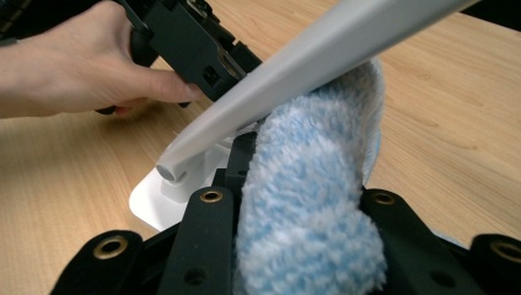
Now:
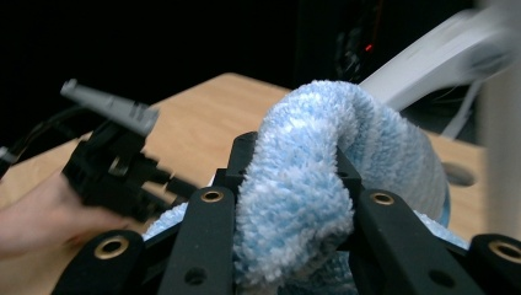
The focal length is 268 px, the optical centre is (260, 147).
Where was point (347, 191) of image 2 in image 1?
on the gripper
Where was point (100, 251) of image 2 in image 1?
on the gripper
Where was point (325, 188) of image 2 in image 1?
moved
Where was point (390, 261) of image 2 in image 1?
on the gripper
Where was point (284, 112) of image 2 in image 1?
moved
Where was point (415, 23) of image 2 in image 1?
out of view
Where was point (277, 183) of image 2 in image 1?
moved
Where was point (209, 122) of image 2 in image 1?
[276, 13]
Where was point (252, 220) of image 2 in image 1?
moved
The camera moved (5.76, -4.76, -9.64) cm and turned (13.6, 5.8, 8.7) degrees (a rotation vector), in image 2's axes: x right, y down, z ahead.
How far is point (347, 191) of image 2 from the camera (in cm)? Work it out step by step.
Match in image 1: it moves with the camera, so can't triangulate
Depth by eye ~ 7.5 cm
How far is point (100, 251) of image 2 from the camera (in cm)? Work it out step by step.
Match in image 1: it moves with the camera, so can't triangulate
Depth by eye ~ 5.7 cm
